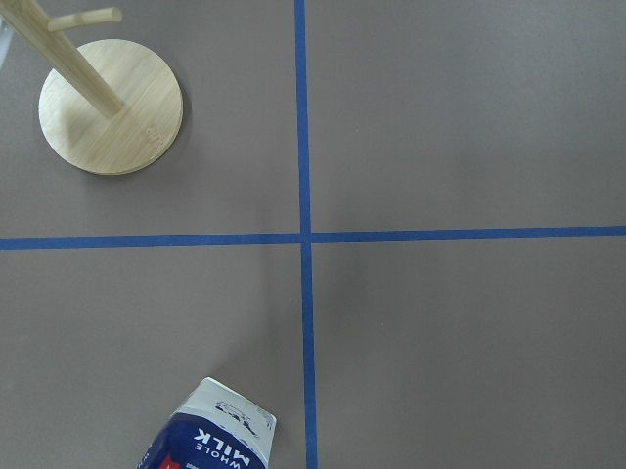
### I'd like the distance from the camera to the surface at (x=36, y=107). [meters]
0.419 meters

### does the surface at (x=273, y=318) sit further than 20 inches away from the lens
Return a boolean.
false

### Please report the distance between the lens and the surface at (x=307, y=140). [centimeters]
43.3 centimeters

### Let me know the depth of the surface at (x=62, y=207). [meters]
0.411 meters

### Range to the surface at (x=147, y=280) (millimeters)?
409 millimeters

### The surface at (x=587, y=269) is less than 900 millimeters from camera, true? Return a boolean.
true

